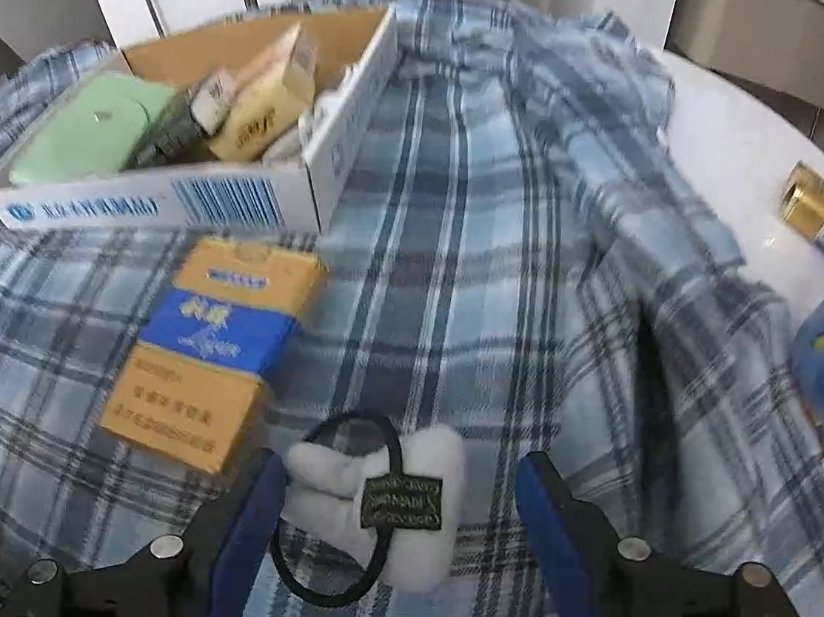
Which one is less deep in the scene, the blue plaid cloth or the black label? Reply in plain English.

The black label is the nearer one.

